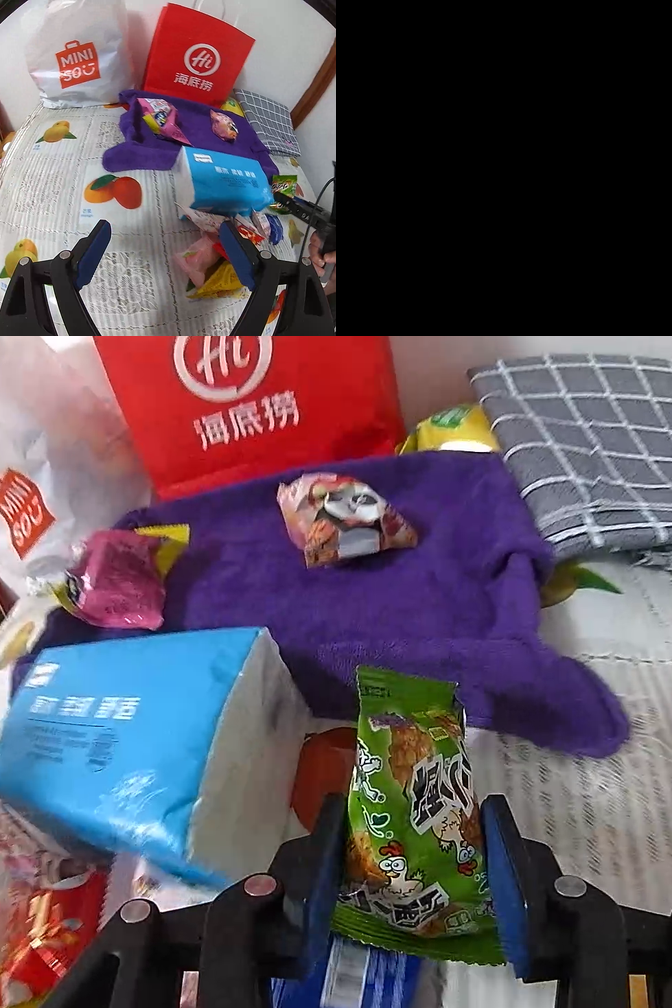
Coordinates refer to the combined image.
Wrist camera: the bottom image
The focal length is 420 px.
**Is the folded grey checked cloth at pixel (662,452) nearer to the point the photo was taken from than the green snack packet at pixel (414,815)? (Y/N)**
N

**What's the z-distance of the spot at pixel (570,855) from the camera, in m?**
0.12 meters

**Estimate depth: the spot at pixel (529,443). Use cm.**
23 centimeters

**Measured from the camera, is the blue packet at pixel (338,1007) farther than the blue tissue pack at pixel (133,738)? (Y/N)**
N

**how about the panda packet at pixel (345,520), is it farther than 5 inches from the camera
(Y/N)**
Y

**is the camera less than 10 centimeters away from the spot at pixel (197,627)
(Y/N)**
N

